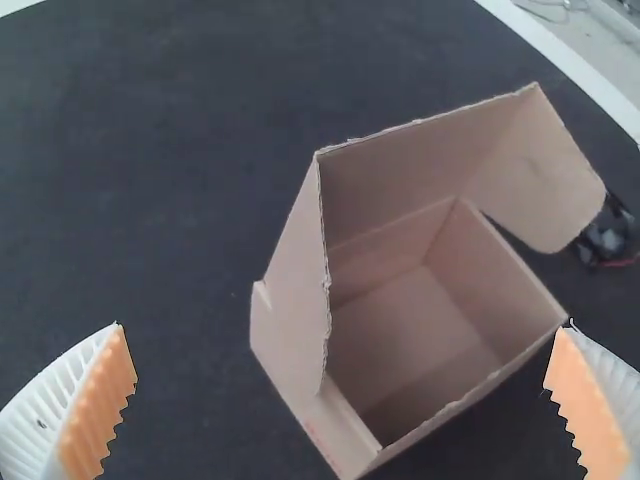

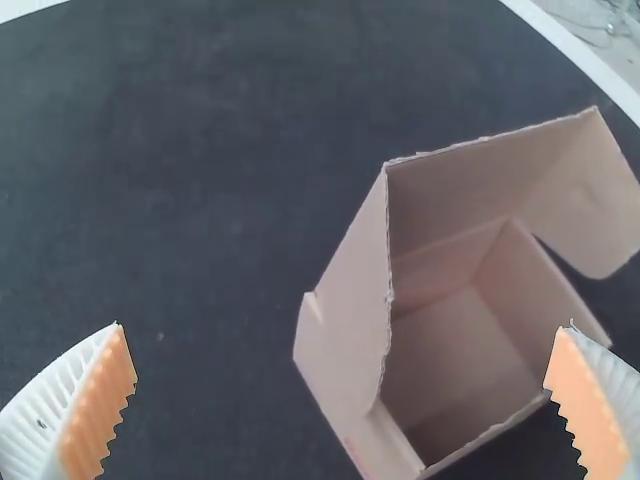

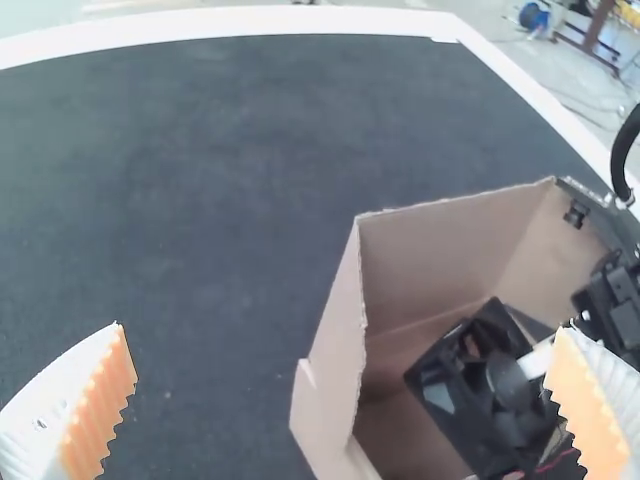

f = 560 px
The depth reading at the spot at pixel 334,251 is 555 mm.
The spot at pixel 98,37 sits 785 mm from the camera.
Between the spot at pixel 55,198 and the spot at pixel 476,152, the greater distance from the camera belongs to the spot at pixel 476,152.
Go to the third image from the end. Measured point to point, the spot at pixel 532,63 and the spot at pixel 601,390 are 767 mm apart.
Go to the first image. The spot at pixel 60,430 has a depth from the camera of 86 mm.
